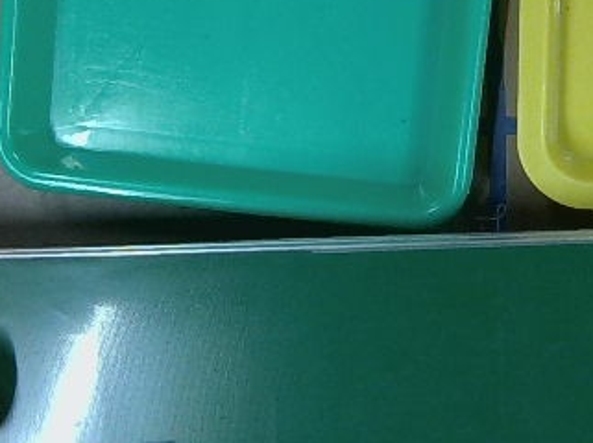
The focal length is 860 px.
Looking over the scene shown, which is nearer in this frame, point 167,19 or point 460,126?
point 460,126

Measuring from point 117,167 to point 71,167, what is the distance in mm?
24

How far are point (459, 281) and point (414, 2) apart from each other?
0.501 feet

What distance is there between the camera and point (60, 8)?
0.470 metres

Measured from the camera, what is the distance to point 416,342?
40.8 centimetres

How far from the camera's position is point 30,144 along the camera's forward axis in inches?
18.56

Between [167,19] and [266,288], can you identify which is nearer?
[266,288]

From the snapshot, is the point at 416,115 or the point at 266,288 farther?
the point at 416,115

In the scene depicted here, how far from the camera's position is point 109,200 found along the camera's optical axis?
19.26 inches

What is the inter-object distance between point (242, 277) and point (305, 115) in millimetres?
103

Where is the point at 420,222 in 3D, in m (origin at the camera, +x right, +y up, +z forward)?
(0.064, -0.001, 0.442)

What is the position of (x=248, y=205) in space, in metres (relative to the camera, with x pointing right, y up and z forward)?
(-0.025, 0.008, 0.454)

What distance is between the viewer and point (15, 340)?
1.426ft

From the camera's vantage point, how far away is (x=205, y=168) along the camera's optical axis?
0.471 metres

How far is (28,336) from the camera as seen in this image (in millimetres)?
433

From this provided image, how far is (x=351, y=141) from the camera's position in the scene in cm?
46.4

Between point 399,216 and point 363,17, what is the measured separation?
10.9 cm

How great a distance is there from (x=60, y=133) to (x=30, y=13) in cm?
6.6

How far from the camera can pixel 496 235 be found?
0.402 m

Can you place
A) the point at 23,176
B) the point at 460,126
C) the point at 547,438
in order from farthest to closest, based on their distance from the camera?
the point at 23,176, the point at 460,126, the point at 547,438

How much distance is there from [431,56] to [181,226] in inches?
6.55

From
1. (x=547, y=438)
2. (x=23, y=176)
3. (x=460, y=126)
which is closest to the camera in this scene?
(x=547, y=438)

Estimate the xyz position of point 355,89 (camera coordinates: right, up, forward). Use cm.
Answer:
(3.2, 7.1, 45.9)
